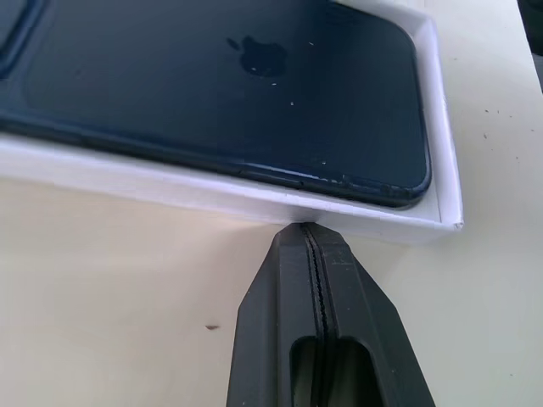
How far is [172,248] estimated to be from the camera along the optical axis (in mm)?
92

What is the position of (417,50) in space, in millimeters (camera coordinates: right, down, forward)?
(58, -62, 133)

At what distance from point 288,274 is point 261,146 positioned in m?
0.036

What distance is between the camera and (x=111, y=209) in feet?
0.299

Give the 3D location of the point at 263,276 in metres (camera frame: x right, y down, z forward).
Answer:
(-0.002, 0.015, 0.071)

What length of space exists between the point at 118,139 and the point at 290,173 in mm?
42

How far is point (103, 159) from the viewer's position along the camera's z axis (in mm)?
80

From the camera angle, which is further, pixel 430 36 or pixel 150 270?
pixel 430 36

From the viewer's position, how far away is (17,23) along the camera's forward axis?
8.5 centimetres

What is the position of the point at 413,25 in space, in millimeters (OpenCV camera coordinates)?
(59, -75, 137)

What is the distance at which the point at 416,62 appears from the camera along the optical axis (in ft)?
0.409

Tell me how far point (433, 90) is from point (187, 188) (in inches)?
3.87

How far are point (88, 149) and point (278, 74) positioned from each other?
0.186ft

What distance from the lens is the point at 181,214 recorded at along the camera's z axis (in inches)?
3.76

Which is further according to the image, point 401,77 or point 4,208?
point 401,77

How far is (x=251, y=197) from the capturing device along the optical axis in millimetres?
86

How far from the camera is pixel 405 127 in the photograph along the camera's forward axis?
0.105 m

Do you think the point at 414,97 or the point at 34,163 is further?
the point at 414,97

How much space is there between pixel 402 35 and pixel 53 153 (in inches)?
4.97

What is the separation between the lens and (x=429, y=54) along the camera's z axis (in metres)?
0.131
